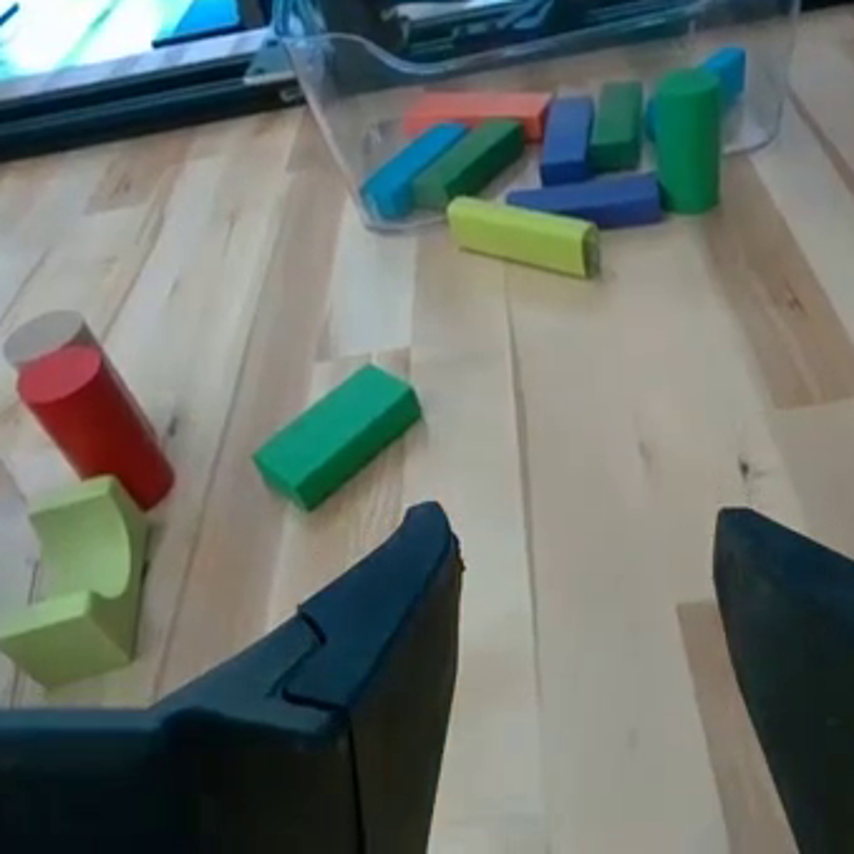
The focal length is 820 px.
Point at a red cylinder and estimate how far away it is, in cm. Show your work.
Position in the image: (69, 386)
Edge pixels: (48, 357), (153, 504)
Apparent size = sqrt((153 - 48)^2 + (504 - 357)^2) = 181 px
Physical size: about 6.6 cm
Distance = focal length * physical size / apparent size = 820 * 6.6 / 181 = 29.9 cm
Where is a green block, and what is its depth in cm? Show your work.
Position in the image: (356, 421)
Edge pixels: (275, 487), (403, 381)
Apparent size = sqrt((403 - 275)^2 + (487 - 381)^2) = 166 px
Physical size: about 6.3 cm
Distance = focal length * physical size / apparent size = 820 * 6.3 / 166 = 31.1 cm
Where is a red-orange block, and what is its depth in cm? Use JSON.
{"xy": [467, 109], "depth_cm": 42.6}
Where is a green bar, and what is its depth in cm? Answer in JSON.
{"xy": [618, 119], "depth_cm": 43.3}
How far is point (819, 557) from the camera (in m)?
0.087
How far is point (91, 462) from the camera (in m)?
0.294
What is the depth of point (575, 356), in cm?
33.5
